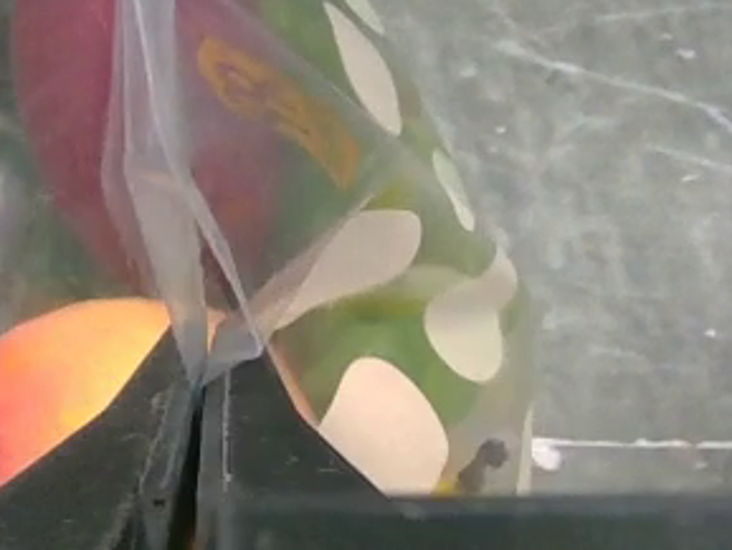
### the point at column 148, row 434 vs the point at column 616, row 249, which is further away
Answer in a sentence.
The point at column 616, row 249 is deeper.

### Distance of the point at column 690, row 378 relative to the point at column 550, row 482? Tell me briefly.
Roughly 7.8 cm.

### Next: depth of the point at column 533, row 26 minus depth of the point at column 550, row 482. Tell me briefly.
Close to 7.6 cm.

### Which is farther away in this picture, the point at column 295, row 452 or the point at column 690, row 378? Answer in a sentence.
I'd go with the point at column 690, row 378.

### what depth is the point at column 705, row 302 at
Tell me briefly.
About 51.0 cm from the camera.

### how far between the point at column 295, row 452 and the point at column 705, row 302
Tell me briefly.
Roughly 44.1 cm.

